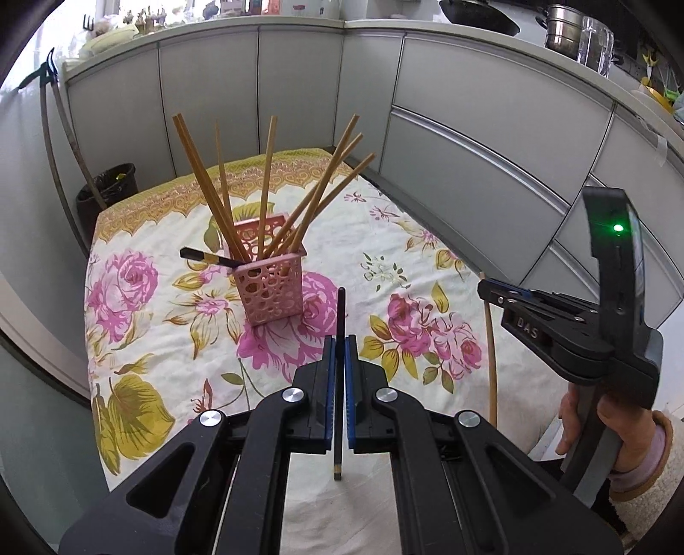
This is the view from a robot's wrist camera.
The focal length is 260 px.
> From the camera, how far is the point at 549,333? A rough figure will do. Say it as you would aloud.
ten centimetres
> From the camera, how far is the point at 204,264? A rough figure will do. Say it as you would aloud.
thirty-six centimetres
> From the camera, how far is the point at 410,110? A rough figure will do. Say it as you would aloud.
seventy-nine centimetres
